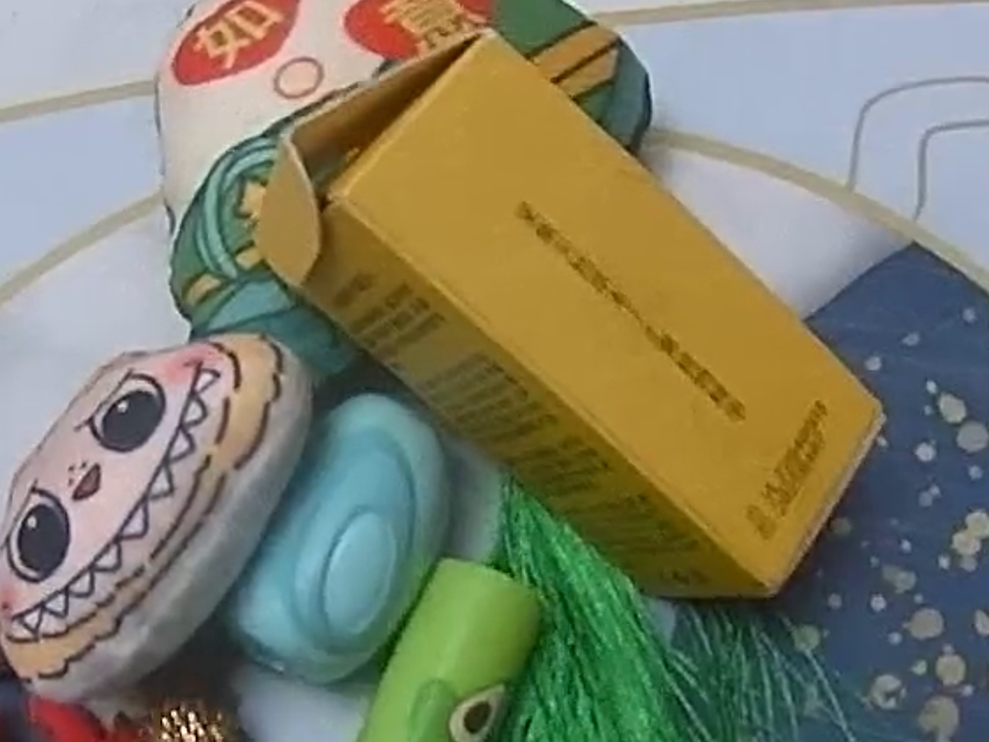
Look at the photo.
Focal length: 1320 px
Someone wants to drag the green tassel at column 637, row 734 to the yellow carton at column 452, row 208. Do they drag it right or left in the picture?
Left.
Image-space vertical direction needed to move the yellow carton at column 452, row 208 onto the green tassel at column 637, row 734: up or down?
Down.
Considering the gripper fingers open to 60 mm, is the yellow carton at column 452, row 208 narrow enough to fit between them? Write 1 for yes and 0 for no.
1
